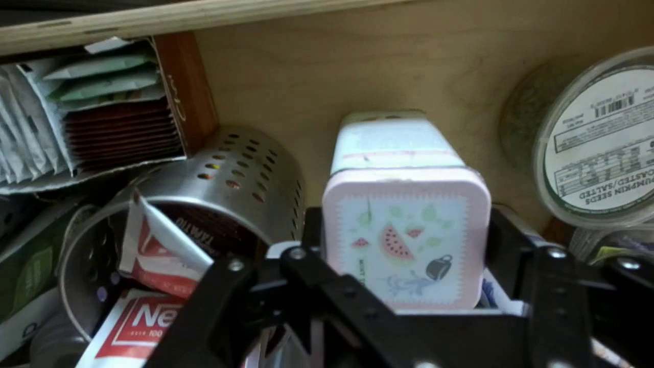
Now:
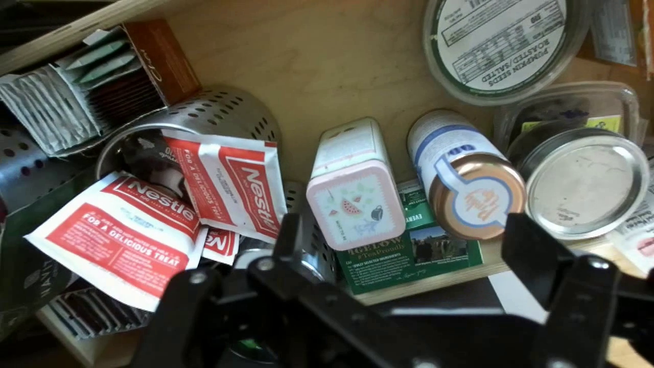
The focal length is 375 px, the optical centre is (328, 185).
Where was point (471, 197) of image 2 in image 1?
hidden
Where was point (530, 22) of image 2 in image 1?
[648, 146]
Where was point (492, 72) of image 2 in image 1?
[593, 190]
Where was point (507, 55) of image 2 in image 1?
[614, 175]
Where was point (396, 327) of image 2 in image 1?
on the gripper
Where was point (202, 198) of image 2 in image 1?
hidden
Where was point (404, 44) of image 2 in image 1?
[477, 127]
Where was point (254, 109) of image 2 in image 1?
[290, 171]
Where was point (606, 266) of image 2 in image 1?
on the gripper
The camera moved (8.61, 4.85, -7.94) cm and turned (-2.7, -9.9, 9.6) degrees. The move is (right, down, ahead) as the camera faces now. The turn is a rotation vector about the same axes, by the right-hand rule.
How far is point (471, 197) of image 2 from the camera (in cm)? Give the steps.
Match in image 1: hidden, so can't triangulate
Depth by eye: about 26.3 cm
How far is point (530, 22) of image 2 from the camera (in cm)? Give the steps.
Match in image 1: (648, 146)
Lens distortion: small
Without the rotation = (648, 146) rotated by (2.7, 9.9, -9.6) degrees = (769, 49)
Parallax in x = 769 - 530 = 239 px
Pixels from centre = 769 - 328 = 441 px
Depth = (focal length * move right - pixels from centre * move ahead) / parallax = (375 * 8.61 - 441 * (-7.94)) / 239 = (3228.75 - (-3501.54)) / 239 = 6730.29 / 239 = 28.2 cm
